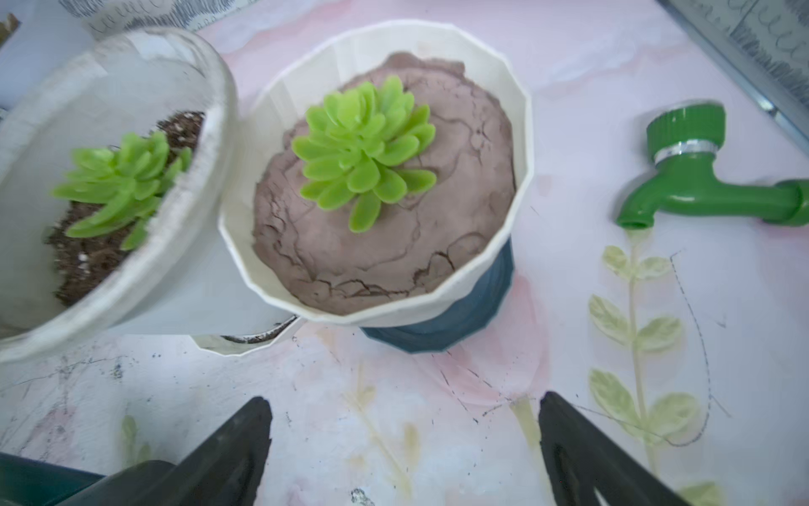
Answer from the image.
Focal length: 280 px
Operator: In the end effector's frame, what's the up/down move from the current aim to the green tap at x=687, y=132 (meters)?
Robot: 0.068 m up
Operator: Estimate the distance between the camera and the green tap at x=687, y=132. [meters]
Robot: Approx. 0.186 m
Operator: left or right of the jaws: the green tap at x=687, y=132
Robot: Right
